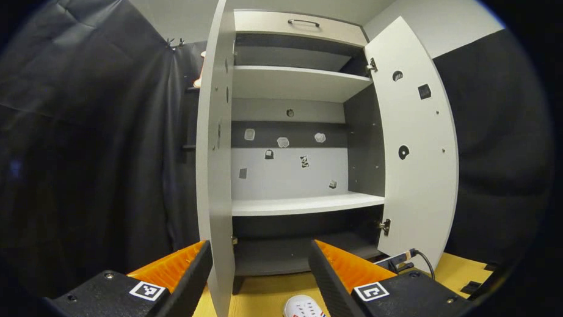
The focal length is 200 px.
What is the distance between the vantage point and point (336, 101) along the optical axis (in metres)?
0.769

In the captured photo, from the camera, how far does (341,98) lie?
2.423ft

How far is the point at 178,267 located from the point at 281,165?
655 millimetres

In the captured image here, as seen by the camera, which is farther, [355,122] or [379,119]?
[355,122]

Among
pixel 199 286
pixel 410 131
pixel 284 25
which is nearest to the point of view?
pixel 199 286

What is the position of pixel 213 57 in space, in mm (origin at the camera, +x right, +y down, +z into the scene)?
(-87, -155, 216)

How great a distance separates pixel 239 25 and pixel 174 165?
2.548ft

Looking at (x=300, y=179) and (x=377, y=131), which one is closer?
(x=377, y=131)

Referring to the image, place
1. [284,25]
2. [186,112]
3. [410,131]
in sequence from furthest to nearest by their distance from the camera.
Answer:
[186,112] → [284,25] → [410,131]

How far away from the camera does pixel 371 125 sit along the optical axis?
23.83 inches

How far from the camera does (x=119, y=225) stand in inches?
20.34

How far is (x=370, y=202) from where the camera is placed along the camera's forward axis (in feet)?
1.636

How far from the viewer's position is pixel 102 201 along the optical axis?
1.462ft

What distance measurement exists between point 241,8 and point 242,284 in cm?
110.7

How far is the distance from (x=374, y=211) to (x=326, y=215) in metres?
0.205

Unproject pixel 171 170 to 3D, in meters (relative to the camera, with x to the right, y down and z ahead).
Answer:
(-0.545, 0.072, 0.864)

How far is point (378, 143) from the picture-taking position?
0.568 m

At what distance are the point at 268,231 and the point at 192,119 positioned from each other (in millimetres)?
715

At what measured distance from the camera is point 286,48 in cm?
62.5

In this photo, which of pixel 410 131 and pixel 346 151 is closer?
pixel 410 131

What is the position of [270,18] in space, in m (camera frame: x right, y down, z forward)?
(-0.023, -0.573, 0.528)

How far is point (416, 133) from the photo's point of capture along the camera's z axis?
39.0cm

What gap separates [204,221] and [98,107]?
2.087ft
